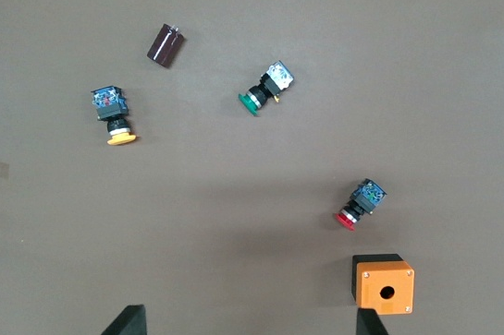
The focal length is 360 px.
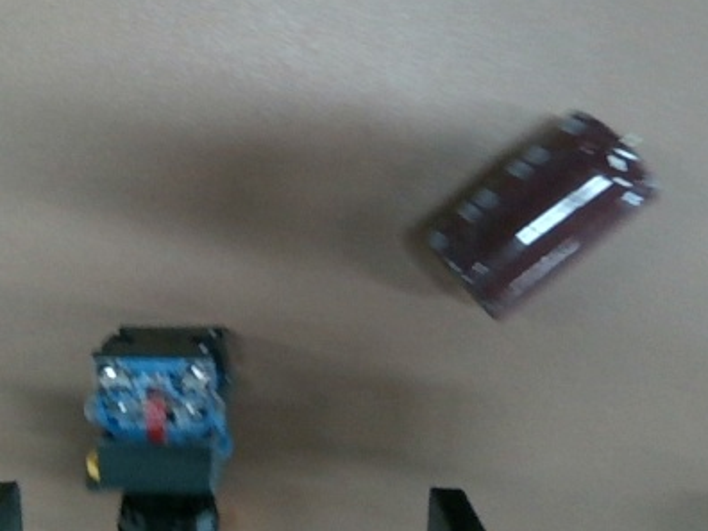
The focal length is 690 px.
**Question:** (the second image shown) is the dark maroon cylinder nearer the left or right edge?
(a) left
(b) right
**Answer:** (b)

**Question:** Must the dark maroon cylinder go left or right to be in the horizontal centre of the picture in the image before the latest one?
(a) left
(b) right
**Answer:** (b)

